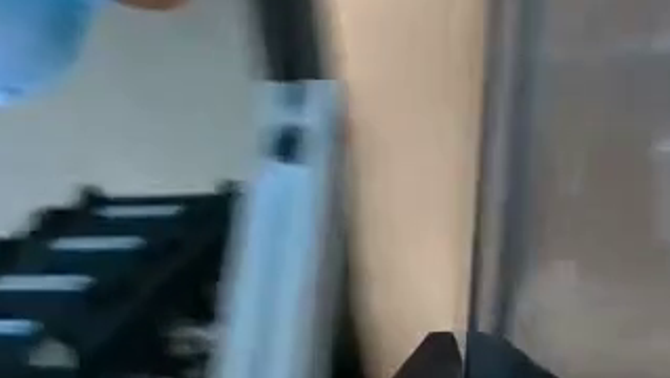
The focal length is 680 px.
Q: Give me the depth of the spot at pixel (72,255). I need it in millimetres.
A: In camera coordinates, the spot at pixel (72,255) has a depth of 349 mm.
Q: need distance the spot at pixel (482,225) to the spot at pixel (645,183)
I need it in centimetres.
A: The estimated distance from the spot at pixel (645,183) to the spot at pixel (482,225) is 4.5 cm.
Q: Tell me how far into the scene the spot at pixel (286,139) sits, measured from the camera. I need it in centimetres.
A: Relative to the camera, the spot at pixel (286,139) sits at a depth of 18.7 cm.
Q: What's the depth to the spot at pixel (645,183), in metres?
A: The spot at pixel (645,183) appears at a camera distance of 0.170 m.
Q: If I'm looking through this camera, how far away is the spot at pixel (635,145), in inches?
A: The spot at pixel (635,145) appears at a camera distance of 6.6 in.
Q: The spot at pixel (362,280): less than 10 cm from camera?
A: No
